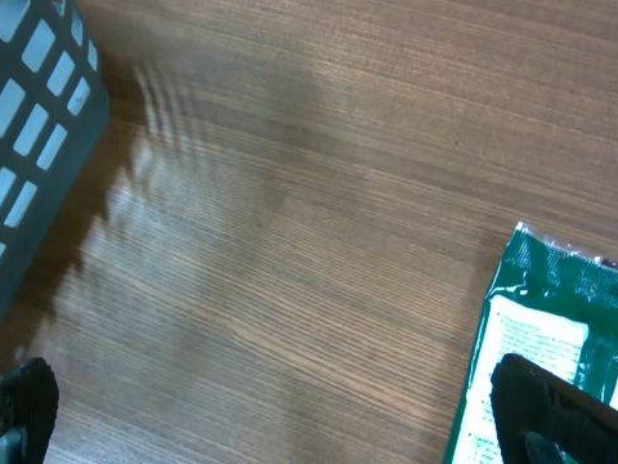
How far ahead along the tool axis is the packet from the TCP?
11.9 centimetres
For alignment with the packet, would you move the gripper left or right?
right
